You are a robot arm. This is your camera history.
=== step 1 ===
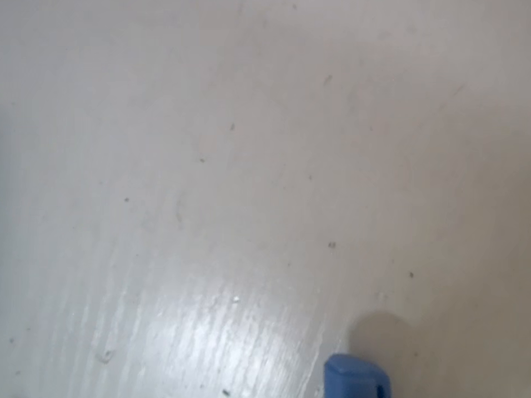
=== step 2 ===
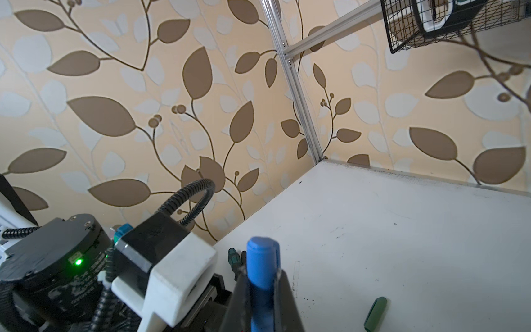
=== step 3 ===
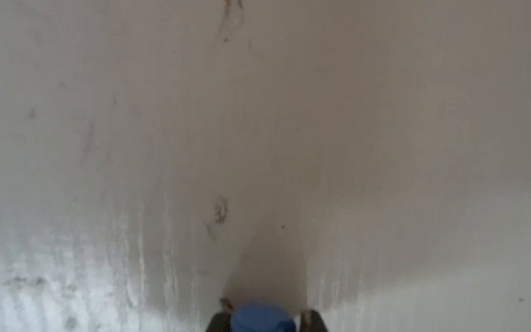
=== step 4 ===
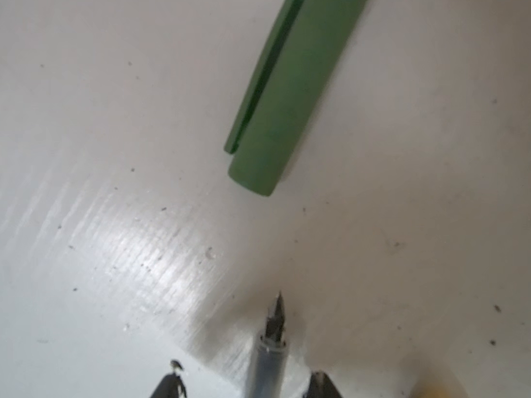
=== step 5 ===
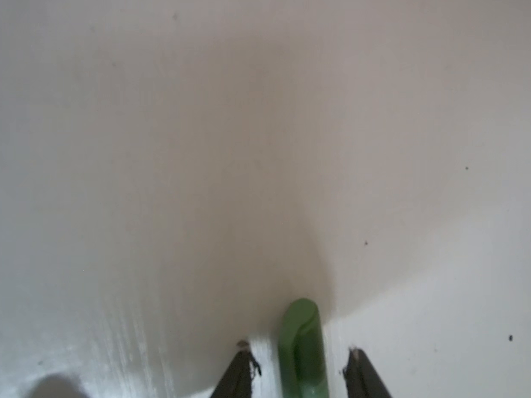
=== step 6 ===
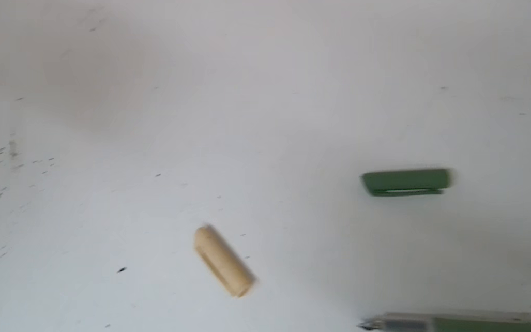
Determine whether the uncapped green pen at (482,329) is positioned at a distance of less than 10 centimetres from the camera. no
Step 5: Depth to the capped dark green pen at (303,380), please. From the look of it, the capped dark green pen at (303,380) is 9.4 centimetres from the camera.
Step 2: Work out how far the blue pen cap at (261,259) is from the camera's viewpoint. Relative to the camera, the blue pen cap at (261,259) sits at a depth of 8.3 centimetres.
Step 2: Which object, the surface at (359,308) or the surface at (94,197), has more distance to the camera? Of the pair the surface at (359,308) and the surface at (94,197), the one farther out is the surface at (94,197).
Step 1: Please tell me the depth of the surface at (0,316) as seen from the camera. Measured from the camera, the surface at (0,316) is 11.9 centimetres away.
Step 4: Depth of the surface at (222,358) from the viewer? The distance from the camera to the surface at (222,358) is 10.6 centimetres.
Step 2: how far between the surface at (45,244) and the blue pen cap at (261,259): The surface at (45,244) and the blue pen cap at (261,259) sit about 17.7 centimetres from each other.
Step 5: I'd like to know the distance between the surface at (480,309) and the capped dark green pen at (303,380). The Euclidean distance from the surface at (480,309) to the capped dark green pen at (303,380) measures 10.3 centimetres.
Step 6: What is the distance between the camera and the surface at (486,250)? The distance from the camera to the surface at (486,250) is 24.4 centimetres.
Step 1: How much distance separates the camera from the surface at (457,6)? The distance from the camera to the surface at (457,6) is 7.6 centimetres.
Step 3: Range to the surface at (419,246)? The distance between the camera and the surface at (419,246) comes out to 10.7 centimetres.
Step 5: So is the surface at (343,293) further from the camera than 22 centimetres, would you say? no
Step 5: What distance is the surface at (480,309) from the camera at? From where the picture was taken, the surface at (480,309) is about 13.2 centimetres away.
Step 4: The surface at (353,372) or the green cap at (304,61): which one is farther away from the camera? Of the surface at (353,372) and the green cap at (304,61), the more remote from the camera is the surface at (353,372).
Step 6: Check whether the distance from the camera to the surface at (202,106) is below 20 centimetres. no
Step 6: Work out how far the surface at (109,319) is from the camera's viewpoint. The surface at (109,319) has a depth from the camera of 26.2 centimetres.
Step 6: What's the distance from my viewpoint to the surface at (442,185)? Along the camera's viewing axis, the surface at (442,185) is 25.6 centimetres out.
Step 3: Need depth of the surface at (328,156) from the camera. From where the picture was taken, the surface at (328,156) is about 9.3 centimetres away.
